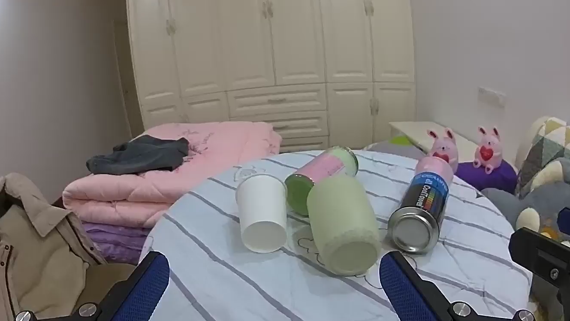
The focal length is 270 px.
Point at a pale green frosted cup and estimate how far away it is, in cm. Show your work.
Pixel: (341, 213)
Opposite edges: (312, 233), (375, 217)
Apparent size = sqrt((375 - 312)^2 + (233 - 217)^2) = 65 px
True size ≈ 6.7 cm
Distance from the camera = focal length * true size / apparent size = 270 * 6.7 / 65 = 27.8 cm
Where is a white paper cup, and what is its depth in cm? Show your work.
Pixel: (260, 195)
Opposite edges: (239, 213), (286, 212)
Apparent size = sqrt((286 - 239)^2 + (213 - 212)^2) = 47 px
True size ≈ 5.6 cm
Distance from the camera = focal length * true size / apparent size = 270 * 5.6 / 47 = 32.2 cm
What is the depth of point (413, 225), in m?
0.255
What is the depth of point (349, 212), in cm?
25.9
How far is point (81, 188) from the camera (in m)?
0.927
